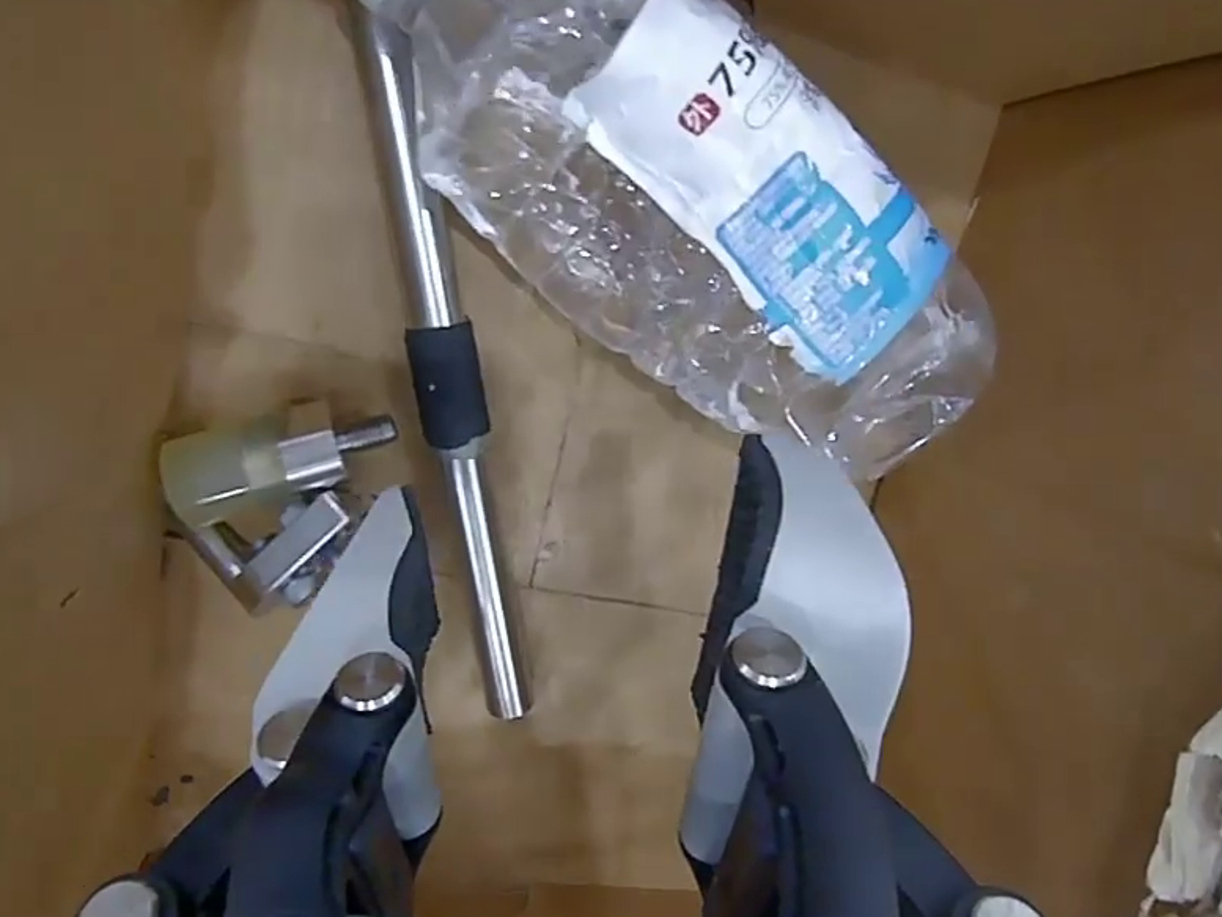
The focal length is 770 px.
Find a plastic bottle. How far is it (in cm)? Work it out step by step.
Pixel: (634, 148)
Edges: (520, 270), (756, 34)
Apparent size = sqrt((756 - 520)**2 + (270 - 34)**2) = 334 px
True size ~ 7.5 cm
Depth = focal length * true size / apparent size = 770 * 7.5 / 334 = 17.3 cm
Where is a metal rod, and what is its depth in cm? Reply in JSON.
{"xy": [382, 44], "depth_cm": 17.7}
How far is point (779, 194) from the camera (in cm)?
16.0
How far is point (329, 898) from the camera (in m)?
0.067
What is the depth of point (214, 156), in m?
0.187
